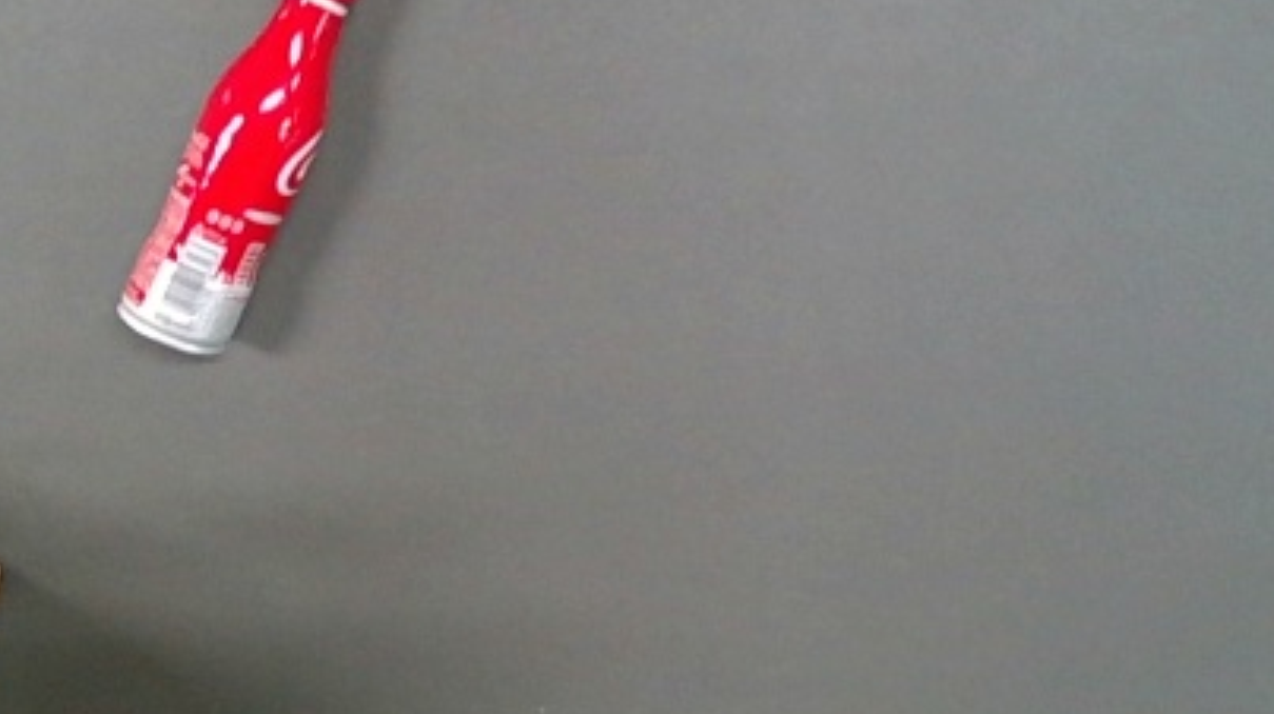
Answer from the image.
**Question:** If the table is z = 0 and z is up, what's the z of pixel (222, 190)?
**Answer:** About 4.0 centimetres.

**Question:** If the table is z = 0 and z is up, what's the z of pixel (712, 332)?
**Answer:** About 0.0 centimetres.

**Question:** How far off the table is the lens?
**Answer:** About 58.5 centimetres.

